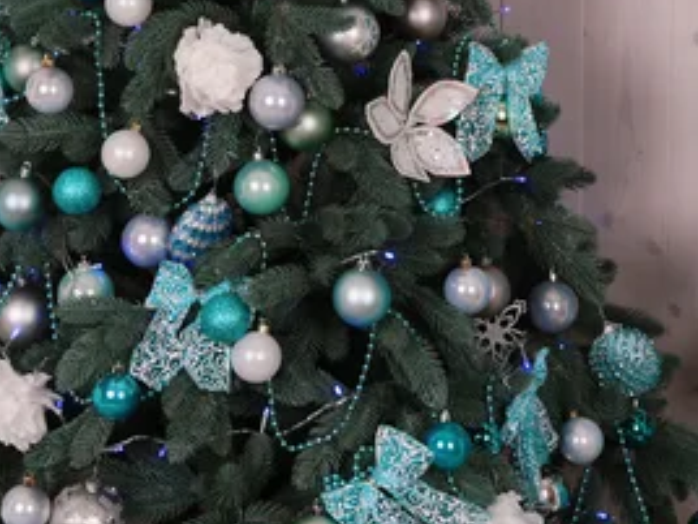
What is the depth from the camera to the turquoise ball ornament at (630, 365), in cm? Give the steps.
Opposite edges: (588, 360), (663, 360)
Real span parallel to the image plane ≈ 9.3 cm
Span in pixels = 663 - 588 = 75 px
Focal length ≈ 1930 px
Distance from the camera = focal length * real span / span in pixels = 1930 * 9.3 / 75 = 239.3 cm
